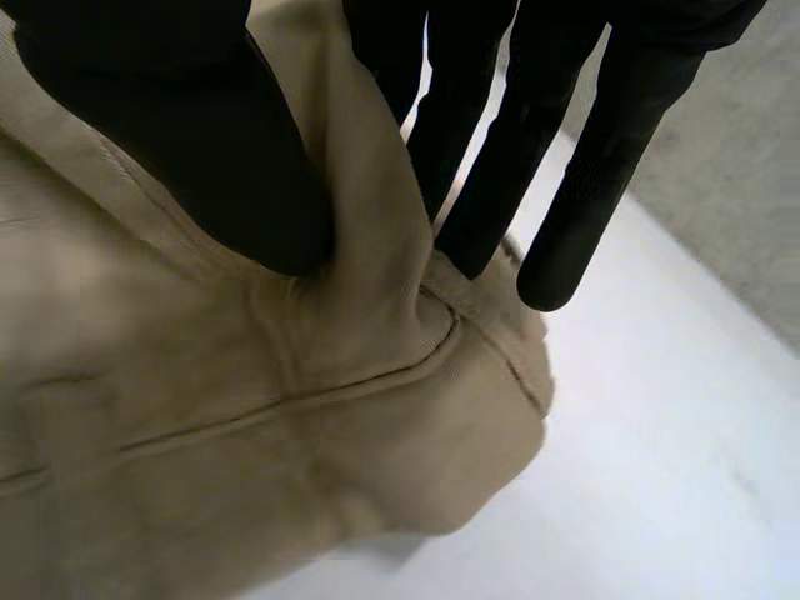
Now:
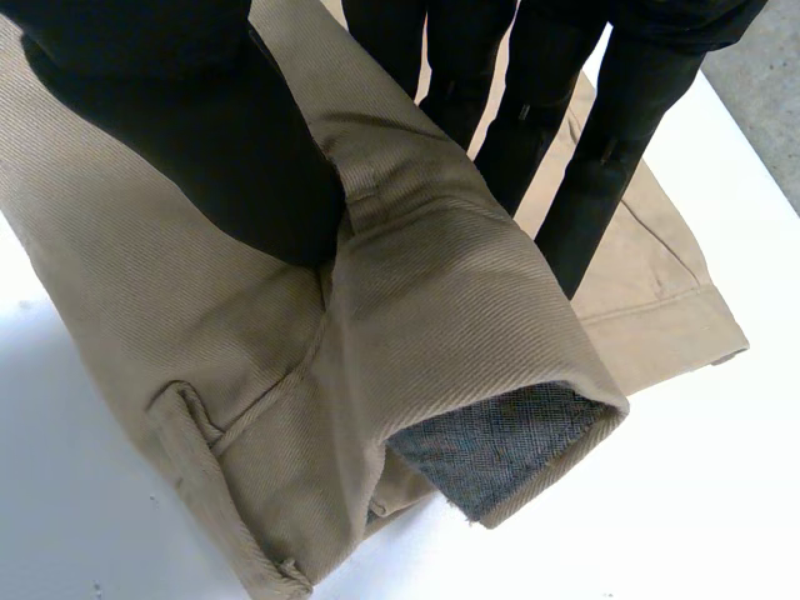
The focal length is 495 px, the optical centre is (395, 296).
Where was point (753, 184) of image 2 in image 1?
hidden
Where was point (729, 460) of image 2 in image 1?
[676, 469]
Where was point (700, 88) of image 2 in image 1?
hidden
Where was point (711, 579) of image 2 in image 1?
out of view
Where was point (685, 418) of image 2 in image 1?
[619, 433]
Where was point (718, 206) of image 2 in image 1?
hidden
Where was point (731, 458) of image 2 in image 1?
[677, 466]
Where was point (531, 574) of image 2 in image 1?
out of view
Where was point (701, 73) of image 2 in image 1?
hidden
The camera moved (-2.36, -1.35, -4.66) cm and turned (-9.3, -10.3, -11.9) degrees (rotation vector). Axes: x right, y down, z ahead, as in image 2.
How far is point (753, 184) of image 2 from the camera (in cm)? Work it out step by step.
Same point in image 1: hidden, so can't triangulate
Depth by eye ≈ 52.3 cm
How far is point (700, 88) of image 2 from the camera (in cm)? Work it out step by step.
Same point in image 1: hidden, so can't triangulate
Depth by eye ≈ 57.2 cm
